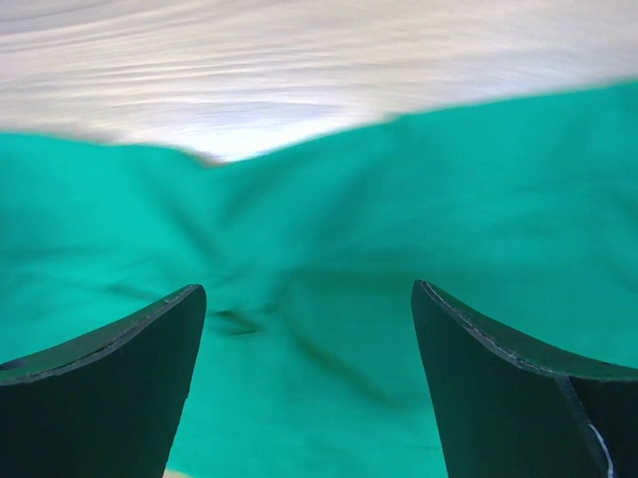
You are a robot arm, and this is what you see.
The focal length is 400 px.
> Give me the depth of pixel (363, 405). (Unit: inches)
approx. 8.4 inches
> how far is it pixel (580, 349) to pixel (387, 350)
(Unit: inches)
approx. 3.6 inches
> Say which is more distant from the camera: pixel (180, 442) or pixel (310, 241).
pixel (180, 442)
